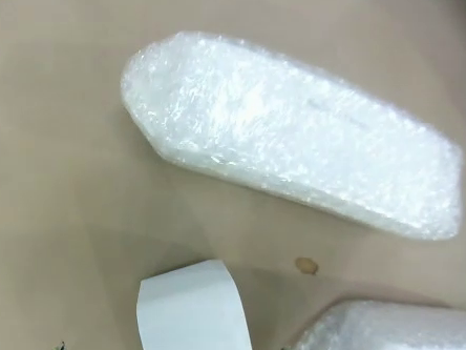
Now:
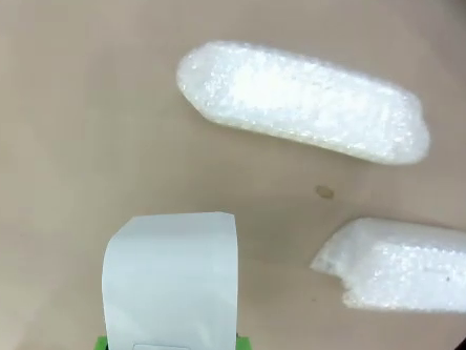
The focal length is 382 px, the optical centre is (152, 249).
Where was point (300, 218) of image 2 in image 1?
[272, 299]
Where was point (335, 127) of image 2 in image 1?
[361, 184]
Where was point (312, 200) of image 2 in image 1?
[289, 275]
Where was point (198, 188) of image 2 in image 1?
[135, 254]
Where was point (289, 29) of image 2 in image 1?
[279, 43]
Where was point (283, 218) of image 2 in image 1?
[250, 298]
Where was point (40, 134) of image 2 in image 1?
out of view
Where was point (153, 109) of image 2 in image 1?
[79, 135]
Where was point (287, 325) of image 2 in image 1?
out of view
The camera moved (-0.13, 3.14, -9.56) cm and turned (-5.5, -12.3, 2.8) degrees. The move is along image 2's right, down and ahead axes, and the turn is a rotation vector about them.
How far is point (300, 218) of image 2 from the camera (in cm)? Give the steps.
Same point in image 1: (272, 299)
Lens distortion: too large to triangulate
Depth by eye: about 30.7 cm
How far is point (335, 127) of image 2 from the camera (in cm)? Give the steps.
Same point in image 1: (361, 184)
Lens distortion: too large to triangulate
Depth by eye: about 21.1 cm
